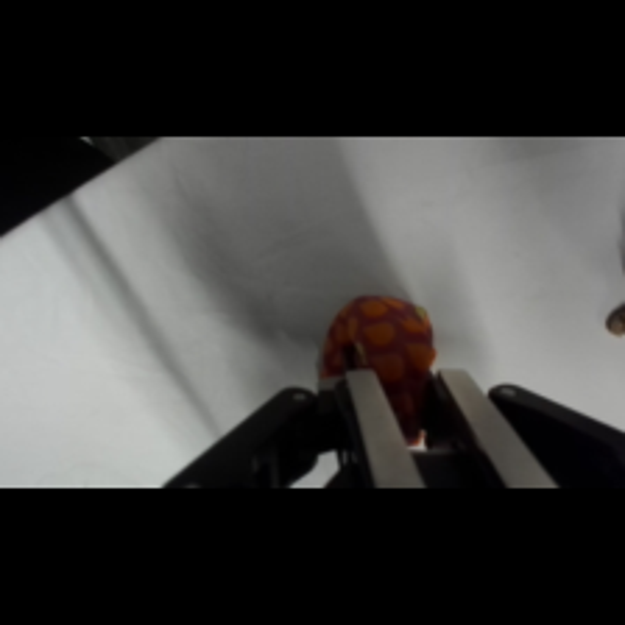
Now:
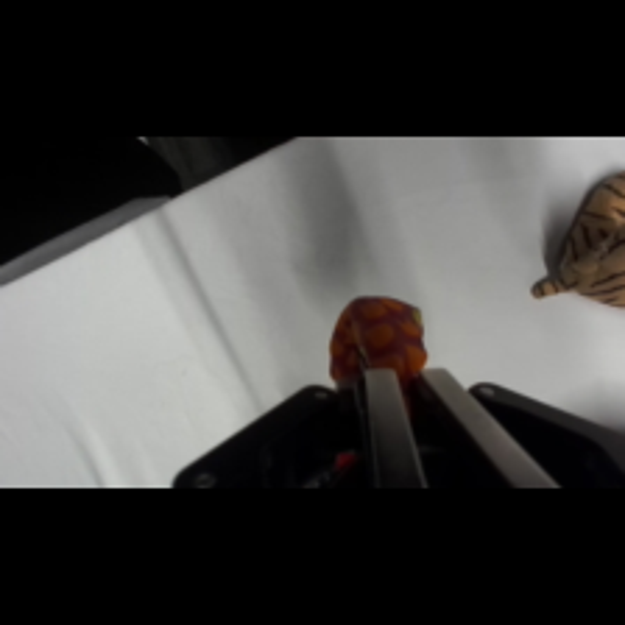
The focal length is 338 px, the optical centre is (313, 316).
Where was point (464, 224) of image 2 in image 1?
[506, 229]
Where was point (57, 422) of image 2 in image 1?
out of view
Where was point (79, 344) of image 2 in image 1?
out of view
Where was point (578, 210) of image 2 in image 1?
out of view
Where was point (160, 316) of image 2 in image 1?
[32, 412]
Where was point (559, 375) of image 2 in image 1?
out of view
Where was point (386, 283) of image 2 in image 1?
hidden
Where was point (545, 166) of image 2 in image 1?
out of view
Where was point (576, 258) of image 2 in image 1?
out of view
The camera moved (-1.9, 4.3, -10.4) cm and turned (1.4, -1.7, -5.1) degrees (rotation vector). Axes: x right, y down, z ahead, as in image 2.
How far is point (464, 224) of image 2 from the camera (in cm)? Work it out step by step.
Match in image 1: (506, 229)
Lens distortion: small
With the camera's turn undone = (506, 229) rotated by (-1.4, 1.7, 5.1) degrees = (525, 254)
Disparity in x = 525 − 464 = 61 px
Pixels from centre = 525 − 313 = 212 px
Depth = (focal length × move right − pixels from centre × move ahead) / disparity = (338 × (-1.9) − 212 × (-10.4)) / 61 = (-642.2 − (-2204.8)) / 61 = 1562.6 / 61 = 25.6 cm
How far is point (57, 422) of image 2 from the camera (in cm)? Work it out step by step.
Match in image 1: out of view, so can't triangulate
Estimated depth ≈ 31.8 cm
